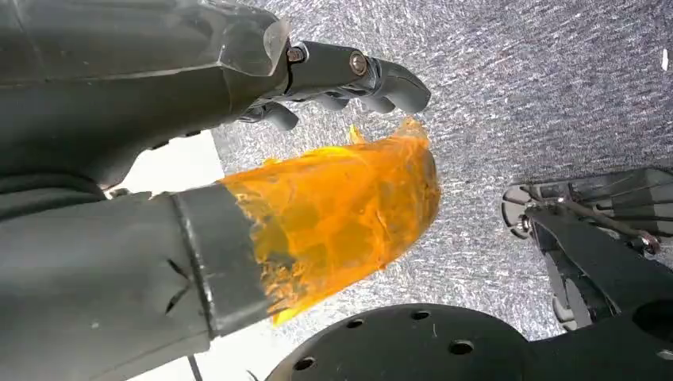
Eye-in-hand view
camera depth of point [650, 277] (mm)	195
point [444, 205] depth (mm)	559
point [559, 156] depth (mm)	428
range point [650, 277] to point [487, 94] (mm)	334
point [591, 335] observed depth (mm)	153
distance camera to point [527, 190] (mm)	452
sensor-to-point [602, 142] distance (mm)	394
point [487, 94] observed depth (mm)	473
